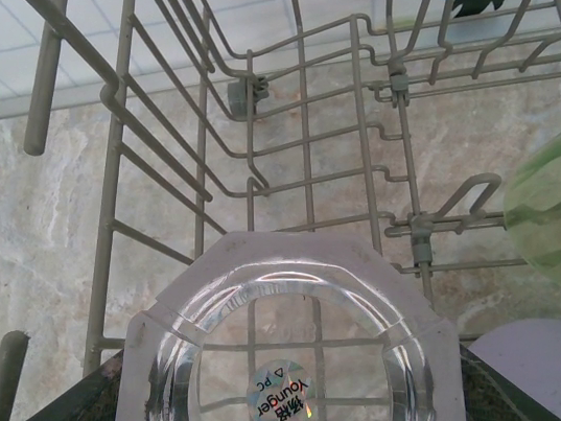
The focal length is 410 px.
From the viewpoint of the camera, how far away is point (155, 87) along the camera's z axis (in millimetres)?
378

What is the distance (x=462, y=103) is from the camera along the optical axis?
11.89 inches

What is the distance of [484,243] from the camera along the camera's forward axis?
26.3 centimetres

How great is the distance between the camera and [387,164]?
0.297m

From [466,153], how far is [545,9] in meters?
0.140

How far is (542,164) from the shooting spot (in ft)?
0.620

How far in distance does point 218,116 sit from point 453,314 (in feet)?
0.769

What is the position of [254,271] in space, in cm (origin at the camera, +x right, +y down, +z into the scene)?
(-0.5, 1.3, 8.5)

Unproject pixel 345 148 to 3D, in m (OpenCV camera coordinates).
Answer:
(0.049, -0.046, 0.309)

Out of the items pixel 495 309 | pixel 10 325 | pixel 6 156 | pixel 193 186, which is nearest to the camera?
pixel 193 186

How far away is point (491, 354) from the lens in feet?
0.622

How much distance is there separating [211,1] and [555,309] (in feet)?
1.080

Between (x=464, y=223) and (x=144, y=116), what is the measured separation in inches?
10.82

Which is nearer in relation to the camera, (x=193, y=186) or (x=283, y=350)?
(x=193, y=186)

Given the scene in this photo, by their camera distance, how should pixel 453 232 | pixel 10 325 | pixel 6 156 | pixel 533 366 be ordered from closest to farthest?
1. pixel 533 366
2. pixel 453 232
3. pixel 10 325
4. pixel 6 156

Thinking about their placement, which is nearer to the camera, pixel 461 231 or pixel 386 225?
pixel 461 231

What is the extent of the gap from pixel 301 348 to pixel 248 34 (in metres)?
0.265

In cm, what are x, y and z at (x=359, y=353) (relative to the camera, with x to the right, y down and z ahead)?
(5.0, 9.0, 25.5)

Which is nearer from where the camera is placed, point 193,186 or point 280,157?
point 193,186

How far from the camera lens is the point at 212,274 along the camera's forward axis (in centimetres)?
8.3

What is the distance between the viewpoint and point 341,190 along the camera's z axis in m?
0.298

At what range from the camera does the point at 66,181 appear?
0.358 m

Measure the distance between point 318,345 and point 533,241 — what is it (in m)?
0.138
